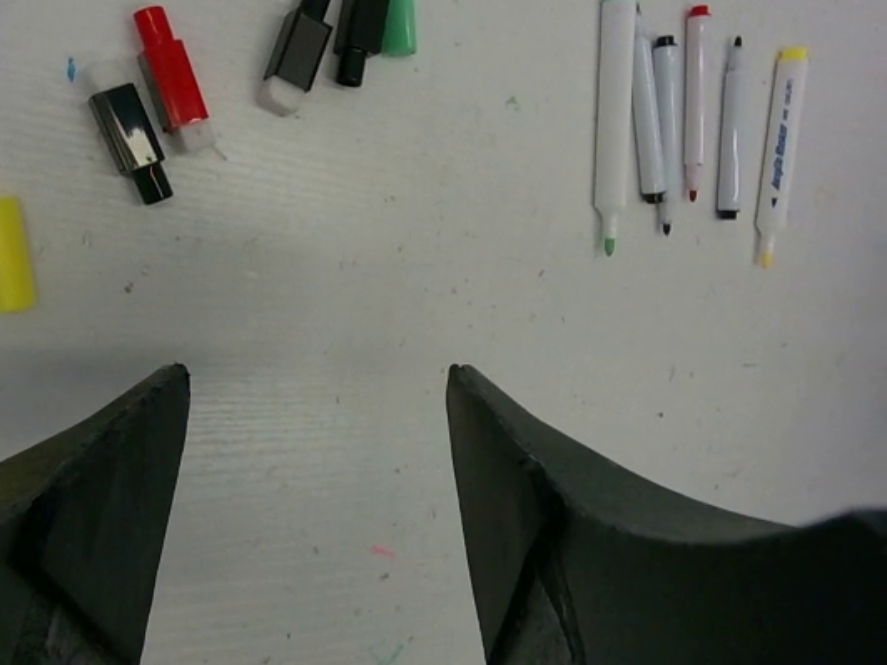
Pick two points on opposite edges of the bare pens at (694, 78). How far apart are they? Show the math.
True size ≈ 8.8 cm
Opposite edges: (689, 201), (698, 6)
Size in the image = √((698 − 689)² + (201 − 6)²) = 195 px
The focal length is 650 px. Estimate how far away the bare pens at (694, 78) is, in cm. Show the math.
Depth = focal length × true size / size in the image = 650 × 8.8 / 195 = 29.3 cm
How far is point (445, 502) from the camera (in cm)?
25.4
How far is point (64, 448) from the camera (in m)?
0.096
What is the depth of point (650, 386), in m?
0.306
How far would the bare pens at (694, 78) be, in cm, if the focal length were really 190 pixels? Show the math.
Depth = focal length × true size / size in the image = 190 × 8.8 / 195 = 8.6 cm
